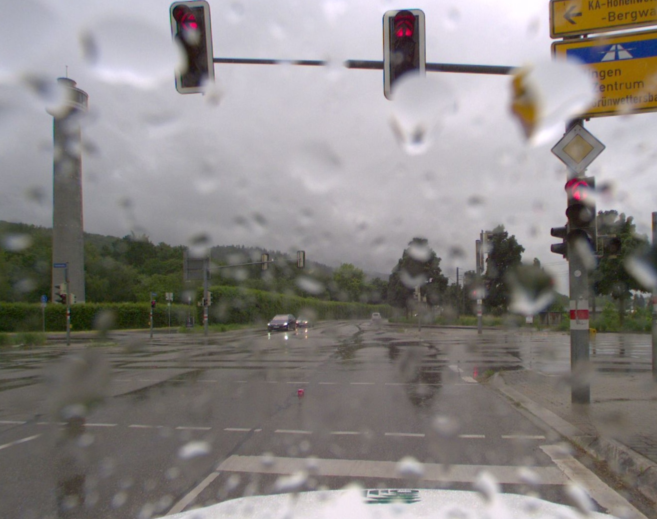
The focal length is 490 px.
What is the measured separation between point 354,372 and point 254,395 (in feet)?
10.8

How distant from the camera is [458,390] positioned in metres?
8.60

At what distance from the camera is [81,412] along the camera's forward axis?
303 inches

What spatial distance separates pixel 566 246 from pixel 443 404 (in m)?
3.19

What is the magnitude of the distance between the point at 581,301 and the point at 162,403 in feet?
22.9

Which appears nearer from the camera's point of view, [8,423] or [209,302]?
[8,423]

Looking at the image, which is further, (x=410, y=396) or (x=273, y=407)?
(x=410, y=396)

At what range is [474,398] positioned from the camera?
25.3 feet

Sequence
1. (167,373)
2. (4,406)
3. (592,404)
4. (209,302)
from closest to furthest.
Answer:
(592,404), (4,406), (167,373), (209,302)

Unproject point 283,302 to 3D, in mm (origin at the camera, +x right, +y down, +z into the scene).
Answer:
(-5622, 5716, 64925)

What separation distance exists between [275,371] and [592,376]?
7.42 meters

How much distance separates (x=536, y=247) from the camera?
25.2 feet

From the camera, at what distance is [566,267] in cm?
740

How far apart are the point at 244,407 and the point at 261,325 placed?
141 feet

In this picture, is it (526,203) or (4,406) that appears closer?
(526,203)

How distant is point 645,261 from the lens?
3647 cm

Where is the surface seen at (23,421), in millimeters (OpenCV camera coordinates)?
(-4298, 2300, 7165)

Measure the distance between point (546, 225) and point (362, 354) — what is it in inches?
391

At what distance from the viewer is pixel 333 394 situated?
8.63 metres

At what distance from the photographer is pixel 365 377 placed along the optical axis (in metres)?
10.7

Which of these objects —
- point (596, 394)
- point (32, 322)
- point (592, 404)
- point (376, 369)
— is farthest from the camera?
point (32, 322)

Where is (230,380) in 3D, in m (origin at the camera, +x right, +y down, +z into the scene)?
(-2.17, 2.70, 11.02)

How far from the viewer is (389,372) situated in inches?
452
